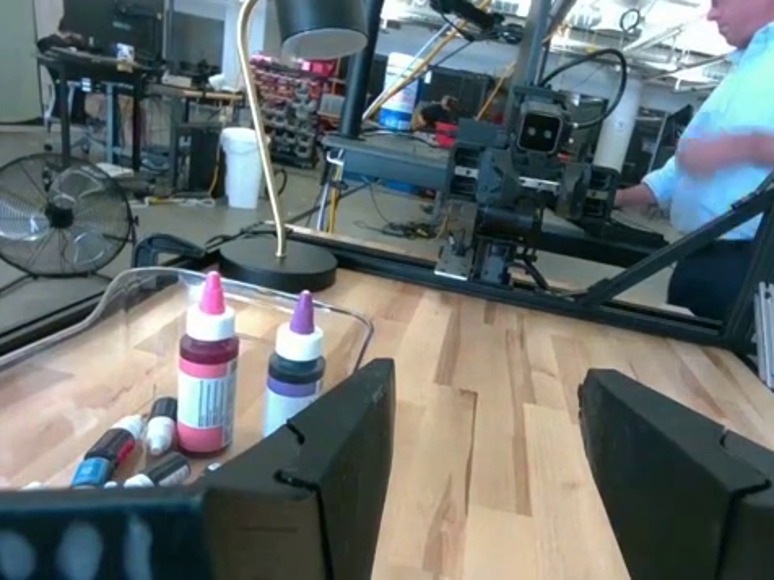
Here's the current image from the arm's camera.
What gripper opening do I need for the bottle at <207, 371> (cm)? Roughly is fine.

3

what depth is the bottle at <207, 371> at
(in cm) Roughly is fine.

33

